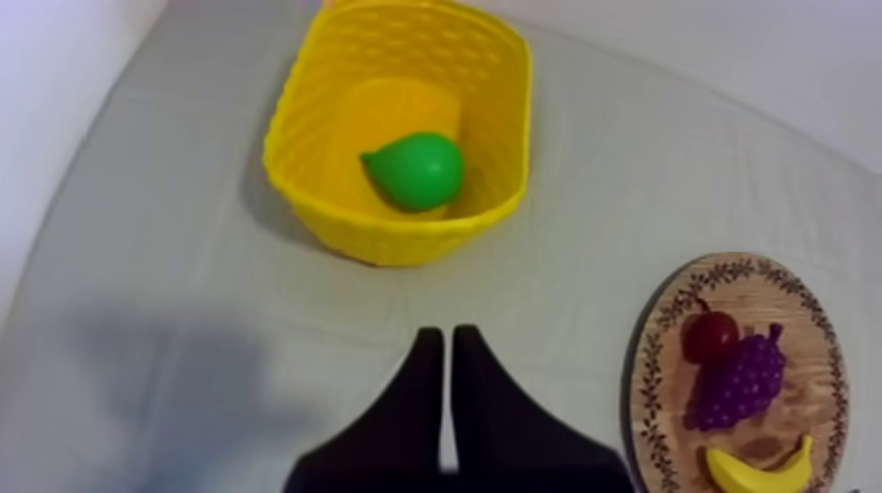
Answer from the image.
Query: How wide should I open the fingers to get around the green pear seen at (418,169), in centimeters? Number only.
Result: 8.2
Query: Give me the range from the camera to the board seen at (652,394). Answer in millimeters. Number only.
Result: 427
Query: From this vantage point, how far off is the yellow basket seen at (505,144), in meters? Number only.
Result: 0.407
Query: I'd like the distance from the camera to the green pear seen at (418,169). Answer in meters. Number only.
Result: 0.427
